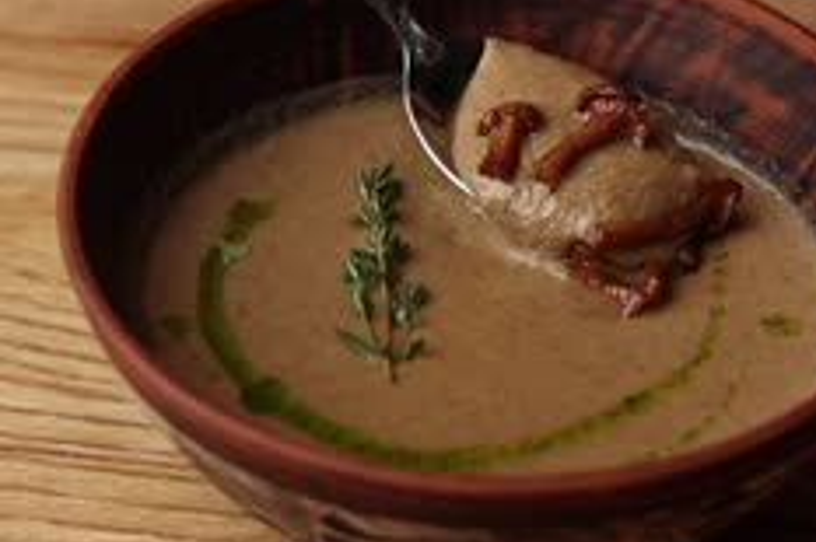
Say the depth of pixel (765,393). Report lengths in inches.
Close to 23.0 in.
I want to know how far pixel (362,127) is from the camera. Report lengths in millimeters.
It's 664 mm away.
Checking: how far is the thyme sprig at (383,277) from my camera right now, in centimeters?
Maybe 60.3 cm.
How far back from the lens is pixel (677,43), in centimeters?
I'd say 66.7 cm.
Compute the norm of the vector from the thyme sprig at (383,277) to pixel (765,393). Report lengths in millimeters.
~76 mm
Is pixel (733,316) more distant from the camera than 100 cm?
no
